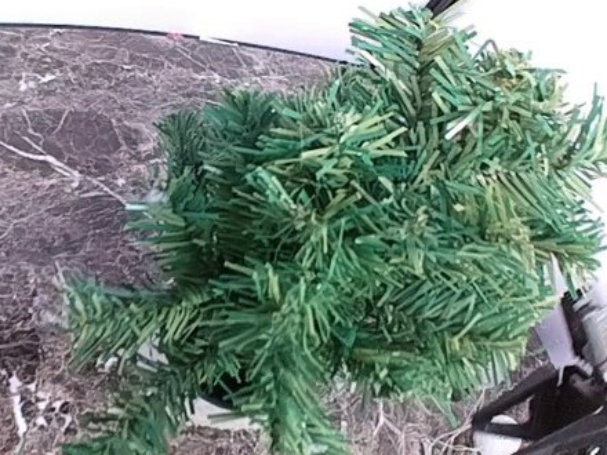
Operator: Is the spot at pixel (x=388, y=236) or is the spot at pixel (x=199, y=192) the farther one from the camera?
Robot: The spot at pixel (x=199, y=192).
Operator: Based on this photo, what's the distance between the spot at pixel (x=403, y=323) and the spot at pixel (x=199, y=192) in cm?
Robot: 10.2 centimetres.
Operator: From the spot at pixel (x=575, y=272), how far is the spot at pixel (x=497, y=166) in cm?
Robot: 6.0 centimetres.
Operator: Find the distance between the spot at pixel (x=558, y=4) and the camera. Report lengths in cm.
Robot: 65.0 centimetres.
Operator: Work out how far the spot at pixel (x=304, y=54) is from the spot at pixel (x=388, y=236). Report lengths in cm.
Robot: 69.7 centimetres.
